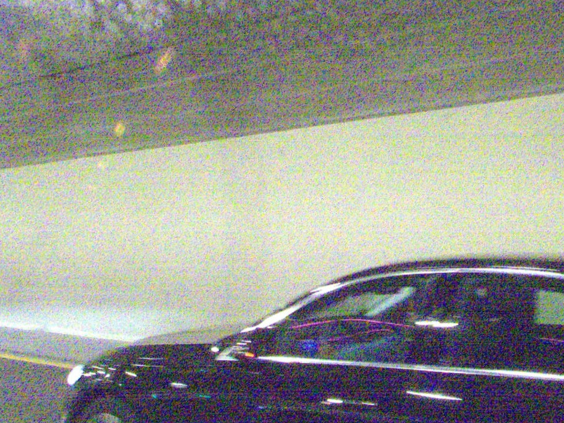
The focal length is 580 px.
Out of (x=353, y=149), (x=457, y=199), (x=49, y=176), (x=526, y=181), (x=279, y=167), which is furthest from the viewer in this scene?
(x=49, y=176)

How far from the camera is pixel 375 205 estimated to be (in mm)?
7286

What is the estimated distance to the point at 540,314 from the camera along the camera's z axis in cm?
239

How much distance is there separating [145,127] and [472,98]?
17.0 feet

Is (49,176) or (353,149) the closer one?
(353,149)

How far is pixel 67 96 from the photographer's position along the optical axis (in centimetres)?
1000

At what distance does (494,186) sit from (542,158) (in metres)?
0.58

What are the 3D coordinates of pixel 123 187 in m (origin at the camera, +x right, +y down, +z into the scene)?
(-2.61, -0.37, 10.02)

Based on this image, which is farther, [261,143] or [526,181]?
[261,143]

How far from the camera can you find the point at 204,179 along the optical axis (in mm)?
8911

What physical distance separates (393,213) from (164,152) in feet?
13.0

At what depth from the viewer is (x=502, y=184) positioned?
6.33 meters

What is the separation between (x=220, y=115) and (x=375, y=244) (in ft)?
9.52

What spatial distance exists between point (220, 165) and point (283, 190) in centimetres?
116

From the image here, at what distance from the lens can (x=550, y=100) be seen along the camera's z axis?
5.89m

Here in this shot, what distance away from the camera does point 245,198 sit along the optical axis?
851 cm

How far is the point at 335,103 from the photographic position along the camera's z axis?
288 inches

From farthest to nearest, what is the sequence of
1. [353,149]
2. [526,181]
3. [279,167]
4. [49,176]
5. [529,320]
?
[49,176]
[279,167]
[353,149]
[526,181]
[529,320]

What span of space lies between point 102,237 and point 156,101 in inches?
109

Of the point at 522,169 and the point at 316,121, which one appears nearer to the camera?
the point at 522,169

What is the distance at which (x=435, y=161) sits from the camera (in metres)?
6.75

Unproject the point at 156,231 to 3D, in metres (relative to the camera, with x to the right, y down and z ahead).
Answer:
(-2.01, 0.33, 9.65)

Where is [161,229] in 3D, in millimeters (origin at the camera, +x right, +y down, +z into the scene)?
(-1929, 289, 9586)
